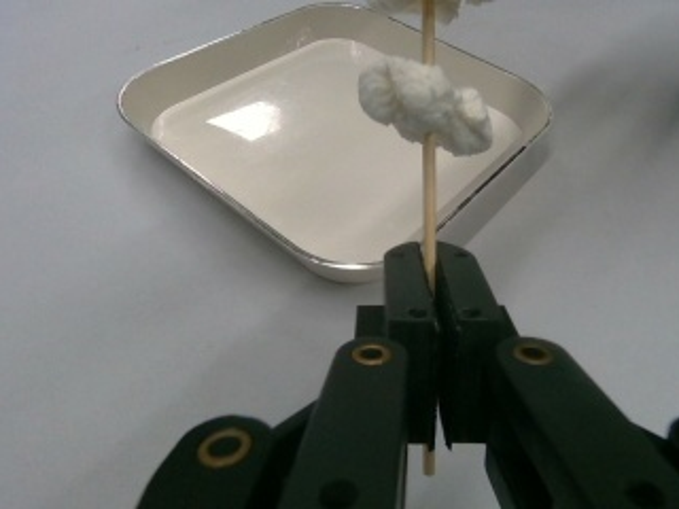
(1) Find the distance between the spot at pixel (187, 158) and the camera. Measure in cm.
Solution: 20.0 cm.
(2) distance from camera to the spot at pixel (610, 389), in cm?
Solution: 13.9 cm.
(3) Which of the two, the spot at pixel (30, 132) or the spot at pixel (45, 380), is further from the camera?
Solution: The spot at pixel (30, 132).
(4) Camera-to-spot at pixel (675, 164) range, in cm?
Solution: 20.9 cm.
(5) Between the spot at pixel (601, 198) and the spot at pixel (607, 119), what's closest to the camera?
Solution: The spot at pixel (601, 198).
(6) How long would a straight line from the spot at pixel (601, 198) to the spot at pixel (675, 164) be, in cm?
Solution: 5.4 cm.
